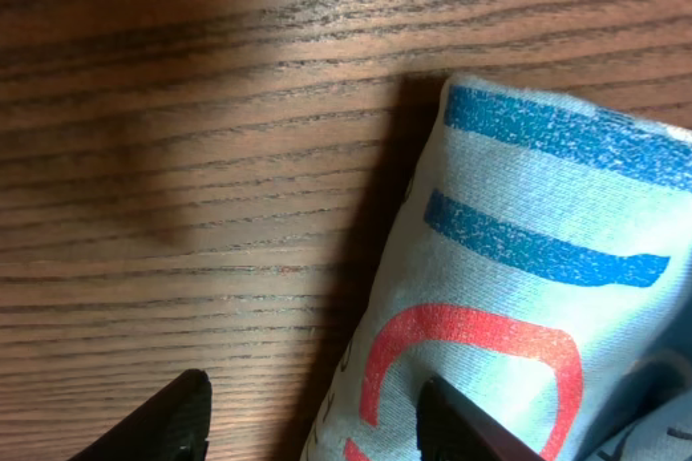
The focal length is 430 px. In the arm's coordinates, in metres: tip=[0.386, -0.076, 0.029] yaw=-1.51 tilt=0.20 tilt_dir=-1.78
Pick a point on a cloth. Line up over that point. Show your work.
Cloth: at (557, 290)
Spot straight below the gripper: (290, 293)
Gap right in the picture ~ 0.047 m
Gap up in the picture ~ 0.027 m
Picture right, in the arm's axes = (cos(yaw), sin(yaw)) = (cos(-1.51), sin(-1.51)) = (0.061, -0.998)
Picture up, in the arm's axes = (-sin(yaw), cos(yaw)) = (0.998, 0.061)
Move = gap right * picture right + gap up * picture up = 0.047 * (0.061, -0.998) + 0.027 * (0.998, 0.061) = (0.030, -0.045) m
Goal = tip + move = (0.386, -0.076) + (0.030, -0.045) = (0.416, -0.121) m
Distance to move = sqrt(0.030**2 + (-0.045)**2) = 0.054 m
Lined up before moving (within 0.02 m)? 0.054 >= 0.02, so no
